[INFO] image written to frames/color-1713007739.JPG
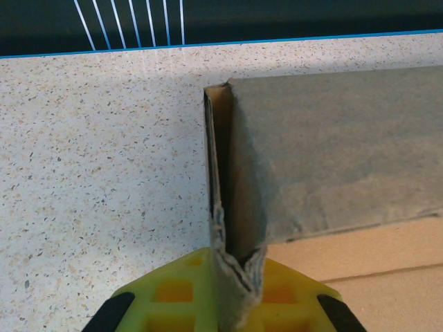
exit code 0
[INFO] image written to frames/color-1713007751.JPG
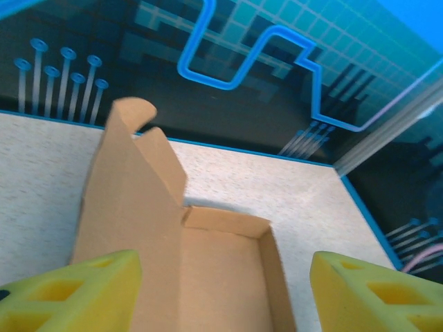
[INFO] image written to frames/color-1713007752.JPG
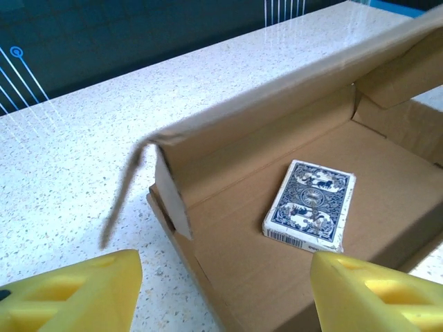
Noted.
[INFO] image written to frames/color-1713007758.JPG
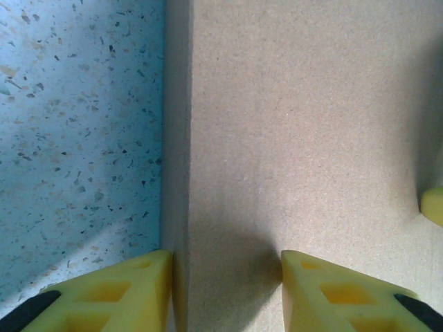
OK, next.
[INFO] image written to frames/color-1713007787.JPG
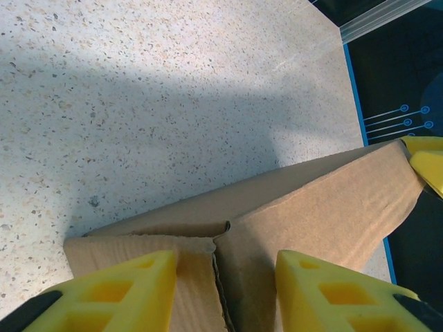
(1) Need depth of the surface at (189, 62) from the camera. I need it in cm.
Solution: about 31.1 centimetres
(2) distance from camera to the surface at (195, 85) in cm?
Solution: about 30.9 centimetres
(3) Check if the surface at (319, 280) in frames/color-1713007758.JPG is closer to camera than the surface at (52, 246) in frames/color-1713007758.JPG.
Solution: yep
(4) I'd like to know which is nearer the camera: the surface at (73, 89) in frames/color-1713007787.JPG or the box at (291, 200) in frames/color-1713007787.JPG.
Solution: the box at (291, 200) in frames/color-1713007787.JPG
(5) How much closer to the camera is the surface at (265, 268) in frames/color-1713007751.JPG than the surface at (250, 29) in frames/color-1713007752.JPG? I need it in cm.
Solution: 14.9 centimetres
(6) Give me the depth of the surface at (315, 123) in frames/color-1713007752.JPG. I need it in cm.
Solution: about 32.6 centimetres
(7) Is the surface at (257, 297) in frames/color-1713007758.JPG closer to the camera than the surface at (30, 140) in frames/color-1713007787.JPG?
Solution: yep
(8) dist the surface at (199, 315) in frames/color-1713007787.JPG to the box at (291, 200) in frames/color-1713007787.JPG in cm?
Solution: about 6.1 centimetres
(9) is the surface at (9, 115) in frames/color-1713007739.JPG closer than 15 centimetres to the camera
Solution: nope
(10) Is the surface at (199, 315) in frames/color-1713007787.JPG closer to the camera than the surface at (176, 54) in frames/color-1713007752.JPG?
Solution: yep
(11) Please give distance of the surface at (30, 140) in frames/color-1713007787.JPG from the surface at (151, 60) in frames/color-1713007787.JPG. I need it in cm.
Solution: about 13.9 centimetres
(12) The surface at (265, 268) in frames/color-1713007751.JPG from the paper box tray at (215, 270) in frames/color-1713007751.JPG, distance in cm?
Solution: about 9.5 centimetres
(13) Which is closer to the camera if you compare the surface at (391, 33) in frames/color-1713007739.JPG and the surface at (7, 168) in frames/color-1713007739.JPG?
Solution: the surface at (7, 168) in frames/color-1713007739.JPG
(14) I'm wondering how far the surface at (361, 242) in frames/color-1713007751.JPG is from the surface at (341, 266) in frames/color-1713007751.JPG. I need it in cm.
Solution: about 73.3 centimetres
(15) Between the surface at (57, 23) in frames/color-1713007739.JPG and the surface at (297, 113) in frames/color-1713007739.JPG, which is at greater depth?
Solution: the surface at (57, 23) in frames/color-1713007739.JPG
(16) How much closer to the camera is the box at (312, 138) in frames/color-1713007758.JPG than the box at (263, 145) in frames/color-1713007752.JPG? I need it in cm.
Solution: 19.7 centimetres
